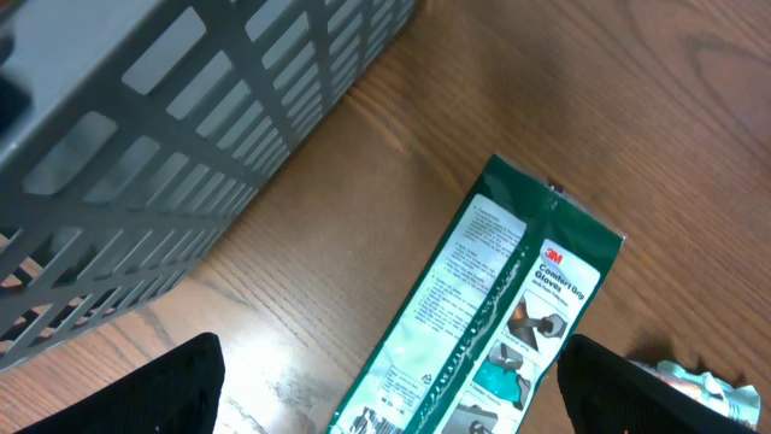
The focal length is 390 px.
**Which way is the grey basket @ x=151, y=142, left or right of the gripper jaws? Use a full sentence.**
Relative to the gripper, the grey basket is on the left.

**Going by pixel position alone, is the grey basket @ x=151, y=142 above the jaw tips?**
Yes.

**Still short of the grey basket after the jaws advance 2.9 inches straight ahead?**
no

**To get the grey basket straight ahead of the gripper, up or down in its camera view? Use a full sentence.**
To point right at the grey basket, the image-frame shift for the gripper is up.

